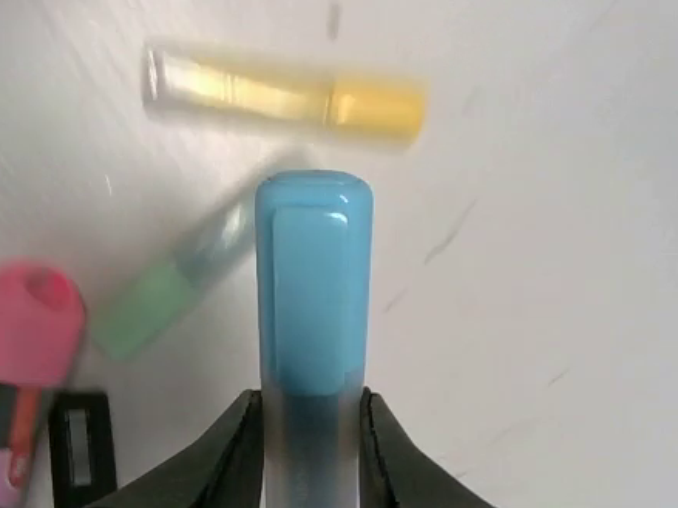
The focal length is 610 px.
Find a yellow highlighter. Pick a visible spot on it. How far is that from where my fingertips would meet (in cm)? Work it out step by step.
Where the fingertips would meet: at (312, 405), depth: about 14.9 cm
Yellow highlighter: at (371, 105), depth: about 26.7 cm
Ahead = object depth - fingertip depth = 26.7 - 14.9 = 11.8 cm
Right of the fingertips: about 2.1 cm
Down from the fingertips: about -11.9 cm
Total distance = sqrt(ahead^2 + right^2 + down^2) = sqrt(11.8^2 + 2.1^2 + (-11.9)^2) = 16.9 cm
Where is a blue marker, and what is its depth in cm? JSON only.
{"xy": [312, 213], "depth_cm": 12.2}
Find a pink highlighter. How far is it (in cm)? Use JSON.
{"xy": [20, 317], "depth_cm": 22.1}
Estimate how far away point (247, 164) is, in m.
0.27
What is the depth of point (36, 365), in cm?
22.5
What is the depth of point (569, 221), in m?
0.33
